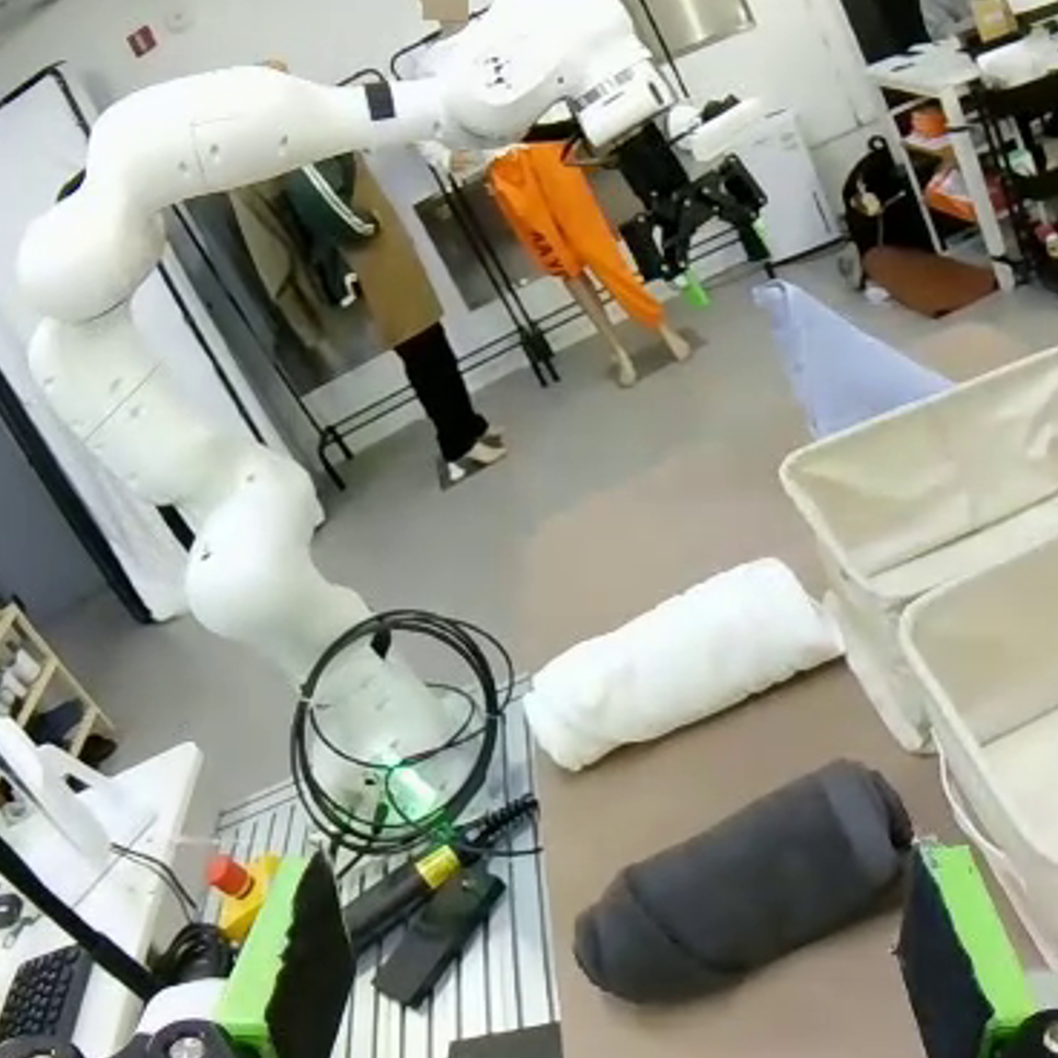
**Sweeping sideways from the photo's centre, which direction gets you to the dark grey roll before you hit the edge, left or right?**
right

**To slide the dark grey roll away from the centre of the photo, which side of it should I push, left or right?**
left

